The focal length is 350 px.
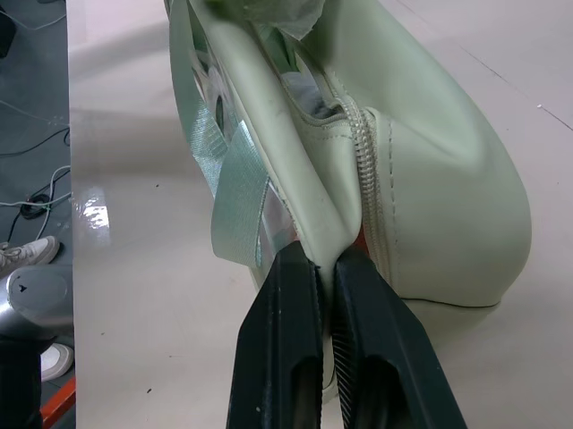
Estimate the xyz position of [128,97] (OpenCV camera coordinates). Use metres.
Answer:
(-0.157, -0.118, 0.361)

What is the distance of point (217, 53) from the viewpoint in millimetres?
96

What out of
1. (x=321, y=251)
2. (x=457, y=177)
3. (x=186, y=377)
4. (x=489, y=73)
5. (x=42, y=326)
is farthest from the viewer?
(x=42, y=326)

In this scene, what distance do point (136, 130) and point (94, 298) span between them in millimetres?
164

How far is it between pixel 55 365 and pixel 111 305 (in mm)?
845

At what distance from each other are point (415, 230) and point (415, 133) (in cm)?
2.8

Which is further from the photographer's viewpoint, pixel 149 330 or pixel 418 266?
pixel 149 330

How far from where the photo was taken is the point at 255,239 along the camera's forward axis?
0.119 m

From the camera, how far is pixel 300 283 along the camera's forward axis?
70 mm

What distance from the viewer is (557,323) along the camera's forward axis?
183 millimetres

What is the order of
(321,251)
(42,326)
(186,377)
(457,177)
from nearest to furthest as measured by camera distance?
(321,251) < (457,177) < (186,377) < (42,326)

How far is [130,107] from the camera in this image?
1.149 feet

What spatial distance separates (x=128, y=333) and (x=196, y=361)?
0.050 meters

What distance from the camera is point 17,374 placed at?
354 millimetres

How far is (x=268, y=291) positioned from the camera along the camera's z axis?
0.071 metres

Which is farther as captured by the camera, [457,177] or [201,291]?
[201,291]

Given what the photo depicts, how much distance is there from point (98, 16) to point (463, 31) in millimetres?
454

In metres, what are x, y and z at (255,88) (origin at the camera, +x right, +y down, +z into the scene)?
(-0.007, -0.031, 0.088)

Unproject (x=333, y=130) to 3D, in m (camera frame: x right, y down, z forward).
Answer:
(0.014, -0.022, 0.096)

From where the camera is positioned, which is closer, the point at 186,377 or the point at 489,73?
the point at 186,377

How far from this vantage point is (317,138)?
9.6cm

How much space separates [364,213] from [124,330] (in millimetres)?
190

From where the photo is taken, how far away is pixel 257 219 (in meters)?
0.110
